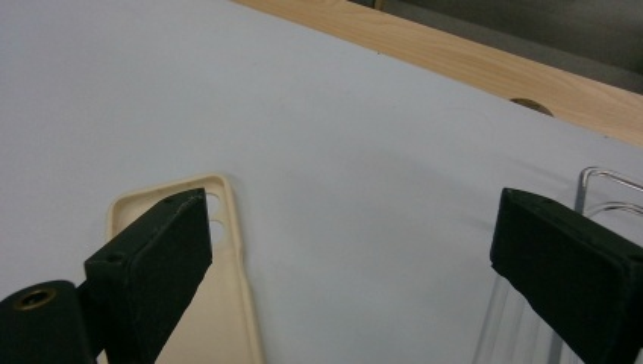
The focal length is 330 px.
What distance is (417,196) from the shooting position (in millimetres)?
231

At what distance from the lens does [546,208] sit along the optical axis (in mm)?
81

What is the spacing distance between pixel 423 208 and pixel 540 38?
4.968ft

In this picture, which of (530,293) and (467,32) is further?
(467,32)

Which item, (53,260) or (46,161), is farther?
(46,161)

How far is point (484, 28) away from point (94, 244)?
1.59 m

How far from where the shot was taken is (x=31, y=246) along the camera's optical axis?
0.684 feet

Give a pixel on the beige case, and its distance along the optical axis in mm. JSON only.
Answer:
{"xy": [229, 304], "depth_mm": 192}

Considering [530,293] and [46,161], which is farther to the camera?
[46,161]

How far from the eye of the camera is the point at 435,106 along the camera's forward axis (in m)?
0.28

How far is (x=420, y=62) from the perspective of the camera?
0.34 m

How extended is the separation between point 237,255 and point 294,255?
0.118 feet

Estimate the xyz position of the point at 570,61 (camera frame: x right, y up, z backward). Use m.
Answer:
(0.974, 0.468, -1.272)

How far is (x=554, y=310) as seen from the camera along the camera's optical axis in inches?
2.96

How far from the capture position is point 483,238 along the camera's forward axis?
215 mm

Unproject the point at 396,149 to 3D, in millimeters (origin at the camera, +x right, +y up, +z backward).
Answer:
(58, 25, -252)

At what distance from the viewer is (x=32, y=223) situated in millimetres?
217

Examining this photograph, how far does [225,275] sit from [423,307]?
0.12 meters

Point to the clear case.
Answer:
[602,185]
